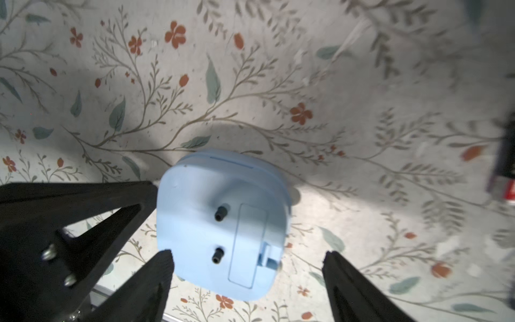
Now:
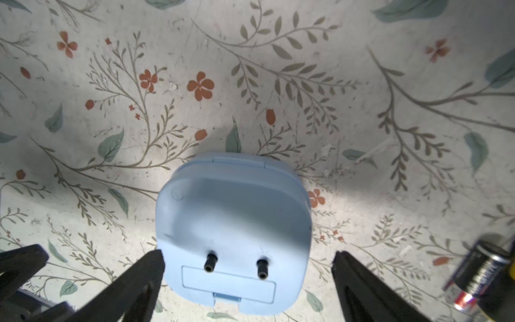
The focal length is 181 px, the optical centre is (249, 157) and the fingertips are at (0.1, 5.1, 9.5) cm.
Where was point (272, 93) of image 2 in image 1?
[235, 17]
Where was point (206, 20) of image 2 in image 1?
out of view
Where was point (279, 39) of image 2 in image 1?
out of view
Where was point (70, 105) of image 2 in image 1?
[84, 88]
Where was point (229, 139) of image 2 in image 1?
[208, 76]
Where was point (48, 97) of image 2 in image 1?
[70, 87]
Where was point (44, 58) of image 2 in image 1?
[63, 55]
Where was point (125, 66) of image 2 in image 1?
[117, 39]
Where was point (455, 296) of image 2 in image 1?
[503, 190]
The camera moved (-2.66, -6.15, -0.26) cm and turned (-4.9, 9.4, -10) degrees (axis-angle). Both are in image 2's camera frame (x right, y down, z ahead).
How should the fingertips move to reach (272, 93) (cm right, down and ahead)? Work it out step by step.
Same point in image 1: (235, 17)
Lens distortion: small
With the camera's turn undone = (235, 17) rotated by (4.9, -9.4, 10) degrees = (231, -15)
Disparity in y = -15 - 93 = -108 px
Pixels from centre = -15 - 157 = -172 px
Depth = (focal length * move down - pixels from centre * move ahead) / disparity = (181 * (-6.15) - (-172) * (-0.26)) / (-108) = (-1113.15 - 44.72) / (-108) = -1157.87 / (-108) = 10.7 cm
Right of the camera ≈ 1.3 cm
Down from the camera ≈ -3.5 cm
Offset = (right, down, depth) - fingertips = (1.3, -3.5, 10.7) - (0.1, 5.1, 9.5) = (1.2, -8.6, 1.2) cm
Between the fingers? no
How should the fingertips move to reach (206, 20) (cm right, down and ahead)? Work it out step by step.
Same point in image 1: out of view, so can't triangulate
Depth by eye ≈ 10.6 cm
Right of the camera ≈ -2.5 cm
Down from the camera ≈ -7.5 cm
Offset = (right, down, depth) - fingertips = (-2.5, -7.5, 10.6) - (0.1, 5.1, 9.5) = (-2.6, -12.6, 1.1) cm
Between the fingers? no
